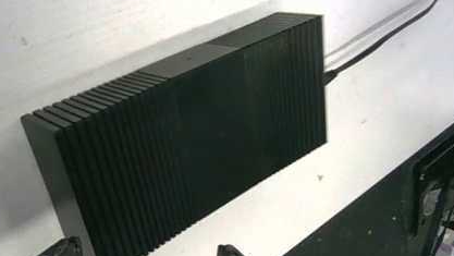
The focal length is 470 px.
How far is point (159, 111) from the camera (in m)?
0.176
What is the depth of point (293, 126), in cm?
22.5
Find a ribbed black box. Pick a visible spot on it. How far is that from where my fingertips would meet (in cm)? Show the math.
Where the fingertips would meet: pixel (146, 251), depth ≈ 14.9 cm
Ribbed black box: pixel (163, 142), depth ≈ 18.2 cm
Ahead = object depth − fingertip depth = 18.2 − 14.9 = 3.3 cm
Right of the fingertips ≈ 0.5 cm
Down from the fingertips ≈ -3.8 cm
Total distance = √(ahead² + right² + down²) = √(3.3² + 0.5² + (-3.8)²) = 5.1 cm
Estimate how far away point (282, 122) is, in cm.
22.0
